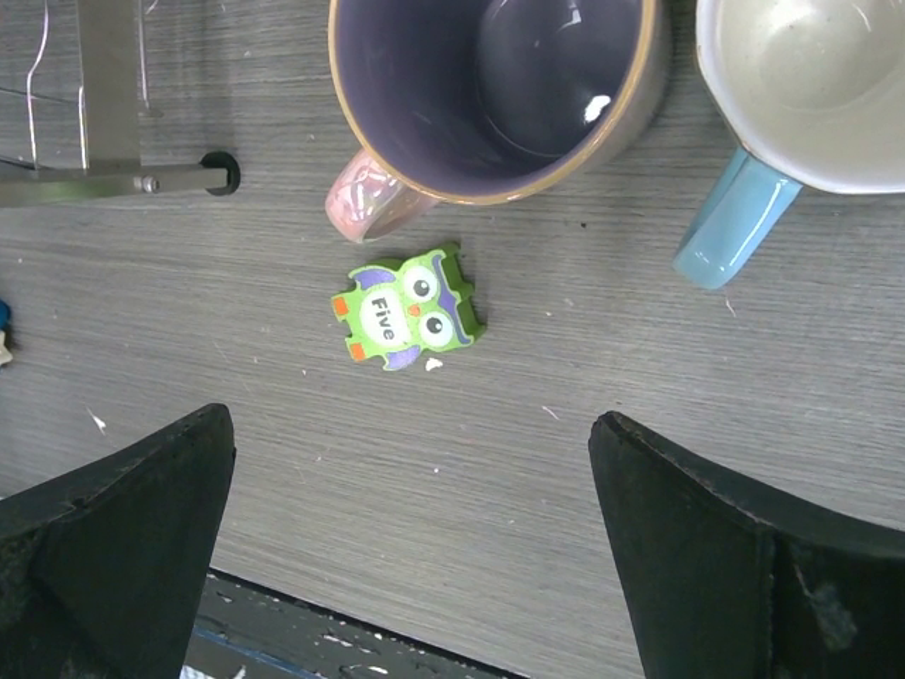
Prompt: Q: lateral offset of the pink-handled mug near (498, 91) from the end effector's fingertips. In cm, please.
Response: Best guess: 3.6 cm right.

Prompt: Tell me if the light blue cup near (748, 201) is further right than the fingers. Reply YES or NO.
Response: YES.

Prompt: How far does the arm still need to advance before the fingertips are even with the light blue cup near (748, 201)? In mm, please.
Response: Around 46 mm forward.

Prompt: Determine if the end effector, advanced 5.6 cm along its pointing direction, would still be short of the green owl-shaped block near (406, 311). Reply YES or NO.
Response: YES.

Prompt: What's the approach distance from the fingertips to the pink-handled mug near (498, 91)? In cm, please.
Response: About 16.8 cm along the axis.

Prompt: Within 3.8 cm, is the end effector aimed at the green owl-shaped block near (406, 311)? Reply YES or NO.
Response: NO.

